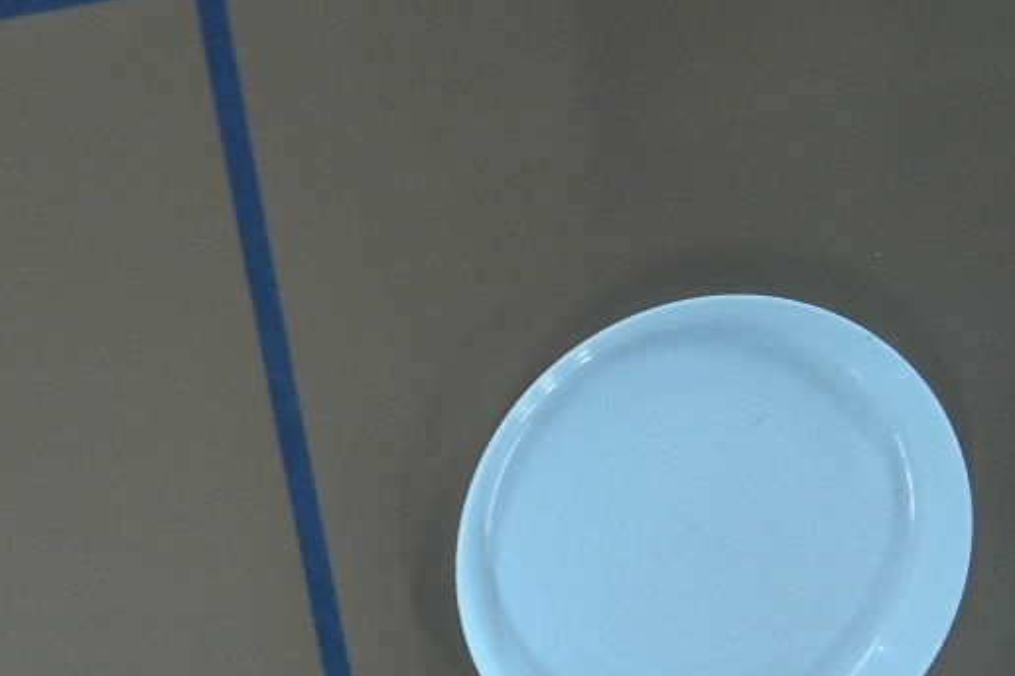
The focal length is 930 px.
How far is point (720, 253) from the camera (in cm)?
33.0
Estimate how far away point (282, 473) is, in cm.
33.2
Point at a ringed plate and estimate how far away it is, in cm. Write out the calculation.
Position in the image: (714, 546)
Edge pixels: (458, 548), (972, 548)
Size in pixels = 972 - 458 = 514 px
True size ≈ 19.0 cm
Depth = focal length · true size / size in pixels = 930 · 19.0 / 514 = 34.4 cm
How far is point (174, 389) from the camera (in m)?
0.326
